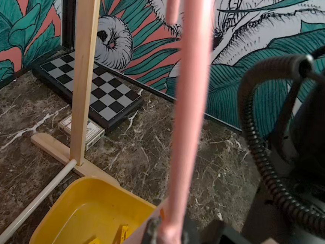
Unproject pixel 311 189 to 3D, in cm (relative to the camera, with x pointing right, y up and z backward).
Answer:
(8.8, -3.6, -15.5)

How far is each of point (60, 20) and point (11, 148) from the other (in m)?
0.443

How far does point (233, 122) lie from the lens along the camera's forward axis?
81.1cm

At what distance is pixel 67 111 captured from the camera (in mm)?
636

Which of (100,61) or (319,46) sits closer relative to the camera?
(319,46)

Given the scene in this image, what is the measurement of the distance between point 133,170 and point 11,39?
1.509ft

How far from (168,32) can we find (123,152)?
0.352 m

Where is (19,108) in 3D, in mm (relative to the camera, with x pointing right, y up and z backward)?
(-344, 34, -606)

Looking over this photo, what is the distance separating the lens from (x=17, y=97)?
62.8cm

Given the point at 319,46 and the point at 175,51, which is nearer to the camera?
the point at 319,46

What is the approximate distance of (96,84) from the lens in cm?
68.6

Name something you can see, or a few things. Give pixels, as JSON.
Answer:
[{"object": "pink hanger", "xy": [190, 61]}]

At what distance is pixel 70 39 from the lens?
0.853 meters

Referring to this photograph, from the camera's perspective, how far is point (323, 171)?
5.82 inches

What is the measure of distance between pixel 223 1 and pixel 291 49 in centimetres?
20.8

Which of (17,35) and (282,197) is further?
(17,35)

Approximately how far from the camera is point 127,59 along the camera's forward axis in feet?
2.714

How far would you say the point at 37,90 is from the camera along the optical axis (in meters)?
0.658
